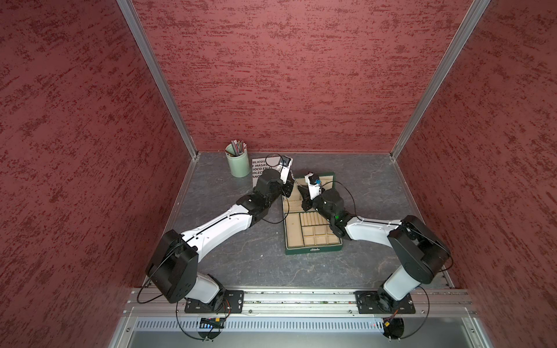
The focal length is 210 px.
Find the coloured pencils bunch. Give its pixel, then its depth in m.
(238, 147), 1.063 m
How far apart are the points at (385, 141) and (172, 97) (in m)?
1.142
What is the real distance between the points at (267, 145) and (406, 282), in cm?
91.8
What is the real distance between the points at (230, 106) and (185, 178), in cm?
48.6
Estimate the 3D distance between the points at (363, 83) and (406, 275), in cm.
77.8
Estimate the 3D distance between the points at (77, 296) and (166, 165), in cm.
55.6
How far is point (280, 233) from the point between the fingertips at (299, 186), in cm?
22.7
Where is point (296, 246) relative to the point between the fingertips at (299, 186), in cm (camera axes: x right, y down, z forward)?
-1.2, 23.4, -4.2
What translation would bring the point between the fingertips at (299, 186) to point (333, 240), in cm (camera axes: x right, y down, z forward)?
13.7, 21.7, -2.5
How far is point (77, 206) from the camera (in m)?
0.567
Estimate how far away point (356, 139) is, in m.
1.198
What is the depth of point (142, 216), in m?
0.829
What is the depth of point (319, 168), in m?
1.167
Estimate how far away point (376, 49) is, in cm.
83.1
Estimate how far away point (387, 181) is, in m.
1.108
